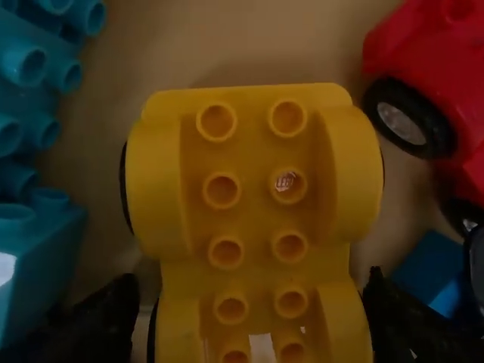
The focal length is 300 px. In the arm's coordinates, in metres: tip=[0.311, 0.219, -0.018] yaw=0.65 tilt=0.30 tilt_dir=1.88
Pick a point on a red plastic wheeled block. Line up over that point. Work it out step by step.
Red plastic wheeled block: pixel (431, 53)
Going straight down, the gripper lands at: (250, 291)
Offset right in the picture ≈ 0.044 m
Offset up in the picture ≈ 0.070 m
Picture right, in the arm's axes = (cos(yaw), sin(yaw)) = (cos(0.65), sin(0.65)) = (0.796, 0.605)
Picture up, in the arm's axes = (-sin(yaw), cos(yaw)) = (-0.605, 0.796)
Move = offset right * picture right + offset up * picture up = 0.044 * (0.796, 0.605) + 0.070 * (-0.605, 0.796) = (-0.007, 0.082) m
New position = tip + move = (0.311, 0.219) + (-0.007, 0.082) = (0.304, 0.301) m
Distance to move = sqrt((-0.007)^2 + 0.082^2) = 0.082 m
Lined up already (within 0.02 m)? 0.082 >= 0.02, so no
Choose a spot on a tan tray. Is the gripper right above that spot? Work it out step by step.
Tan tray: pixel (227, 38)
Going straight down, the gripper lands at: (250, 291)
Offset right in the picture ≈ -0.006 m
Offset up in the picture ≈ 0.078 m
Picture right, in the arm's axes = (cos(yaw), sin(yaw)) = (cos(0.65), sin(0.65)) = (0.796, 0.605)
Picture up, in the arm's axes = (-sin(yaw), cos(yaw)) = (-0.605, 0.796)
Move = offset right * picture right + offset up * picture up = -0.006 * (0.796, 0.605) + 0.078 * (-0.605, 0.796) = (-0.052, 0.058) m
New position = tip + move = (0.311, 0.219) + (-0.052, 0.058) = (0.259, 0.277) m
Distance to move = sqrt((-0.052)^2 + 0.058^2) = 0.078 m
Lined up (within 0.02 m)? 0.078 >= 0.02, so no
